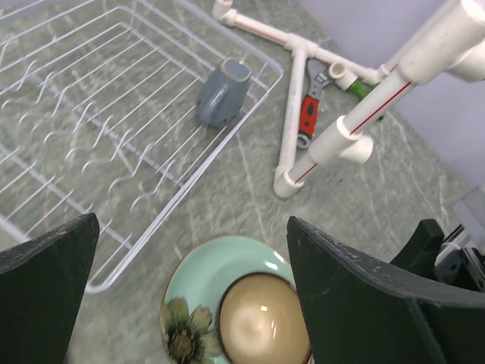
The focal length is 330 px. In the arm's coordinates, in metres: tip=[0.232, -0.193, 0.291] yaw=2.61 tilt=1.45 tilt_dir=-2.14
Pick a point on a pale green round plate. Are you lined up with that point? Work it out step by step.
Pale green round plate: pixel (231, 257)
Where the gripper would land, going straight down: (129, 321)
Offset right in the image ~ 0.121 m
Offset up in the image ~ 0.085 m
Image right, in the arm's axes = (cos(yaw), sin(yaw)) = (cos(2.61), sin(2.61)) = (-0.862, 0.507)
Image up, in the arm's axes = (-sin(yaw), cos(yaw)) = (-0.507, -0.862)
Move = offset right * image right + offset up * image up = 0.121 * (-0.862, 0.507) + 0.085 * (-0.507, -0.862) = (-0.147, -0.012) m
Goal = tip + move = (0.232, -0.193) + (-0.147, -0.012) = (0.085, -0.205) m
Length of the move = sqrt((-0.147)**2 + (-0.012)**2) = 0.147 m
Lined up (within 0.02 m)? 0.147 >= 0.02, so no
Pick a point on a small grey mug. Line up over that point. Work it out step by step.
Small grey mug: pixel (223, 92)
Where the gripper would land, going straight down: (129, 321)
Offset right in the image ~ 0.081 m
Offset up in the image ~ 0.287 m
Image right, in the arm's axes = (cos(yaw), sin(yaw)) = (cos(2.61), sin(2.61)) = (-0.862, 0.507)
Image up, in the arm's axes = (-sin(yaw), cos(yaw)) = (-0.507, -0.862)
Move = offset right * image right + offset up * image up = 0.081 * (-0.862, 0.507) + 0.287 * (-0.507, -0.862) = (-0.215, -0.206) m
Goal = tip + move = (0.232, -0.193) + (-0.215, -0.206) = (0.017, -0.399) m
Length of the move = sqrt((-0.215)**2 + (-0.206)**2) = 0.298 m
Lined up already (within 0.02 m)? 0.298 >= 0.02, so no
